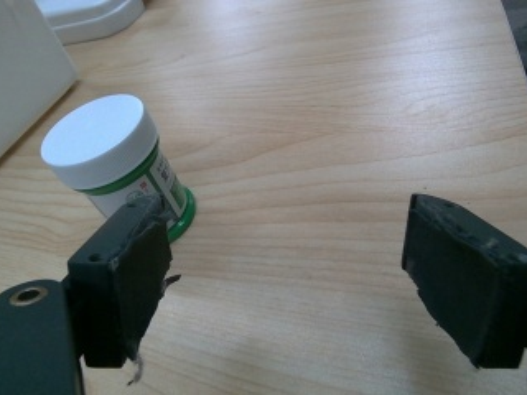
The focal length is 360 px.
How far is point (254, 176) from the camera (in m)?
0.169
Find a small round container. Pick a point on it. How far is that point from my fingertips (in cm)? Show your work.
Where the fingertips would meet: at (286, 218), depth: about 11.2 cm
Small round container: at (102, 153), depth: about 11.6 cm
Ahead = object depth - fingertip depth = 11.6 - 11.2 = 0.4 cm
Right of the fingertips: about -5.9 cm
Down from the fingertips: about -2.1 cm
Distance = sqrt(ahead^2 + right^2 + down^2) = sqrt(0.4^2 + (-5.9)^2 + (-2.1)^2) = 6.3 cm
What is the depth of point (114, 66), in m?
0.295
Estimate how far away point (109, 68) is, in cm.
29.5
